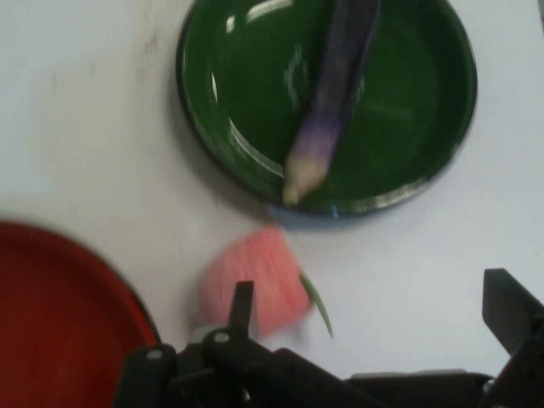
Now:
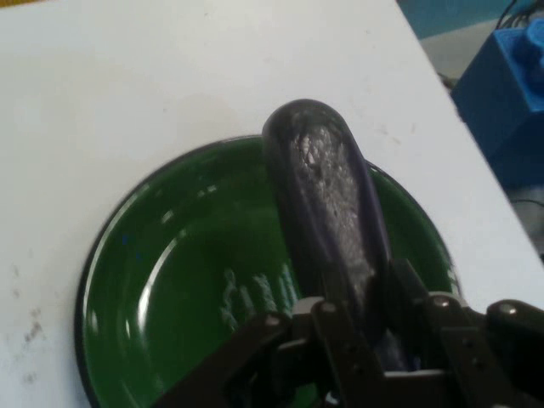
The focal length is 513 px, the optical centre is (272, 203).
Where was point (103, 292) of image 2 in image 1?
[201, 19]
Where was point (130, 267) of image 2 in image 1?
[225, 14]
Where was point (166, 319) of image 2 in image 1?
[239, 62]
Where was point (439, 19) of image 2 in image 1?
out of view
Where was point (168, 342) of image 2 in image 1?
[236, 77]
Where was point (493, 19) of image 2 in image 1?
out of view
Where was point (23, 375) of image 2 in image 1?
[132, 66]
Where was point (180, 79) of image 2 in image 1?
out of view
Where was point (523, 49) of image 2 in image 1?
out of view
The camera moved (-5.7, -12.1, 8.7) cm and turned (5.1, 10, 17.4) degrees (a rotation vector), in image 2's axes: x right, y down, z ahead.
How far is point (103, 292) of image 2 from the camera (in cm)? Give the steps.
Match in image 1: (201, 19)
Lens distortion: small
Corrected for the turn = (201, 19) rotated by (-5.1, -10, -17.4) degrees = (64, 105)
Shift in y = 105 - 292 = -187 px
Pixels from centre = 105 - 203 = -98 px
Depth = (focal length · move down - pixels from centre · move ahead) / shift = (513 · (-12.1) - (-98) · 8.7) / (-187) = (-6207.3 - (-852.6)) / (-187) = -5354.7 / (-187) = 28.6 cm
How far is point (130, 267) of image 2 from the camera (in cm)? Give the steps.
Match in image 1: (225, 14)
Lens distortion: small
Corrected for the turn = (225, 14) rotated by (-5.1, -10, -17.4) degrees = (87, 94)
Shift in y = 94 - 267 = -173 px
Pixels from centre = 94 - 203 = -109 px
Depth = (focal length · move down - pixels from centre · move ahead) / shift = (513 · (-12.1) - (-109) · 8.7) / (-173) = (-6207.3 - (-948.3)) / (-173) = -5259 / (-173) = 30.4 cm
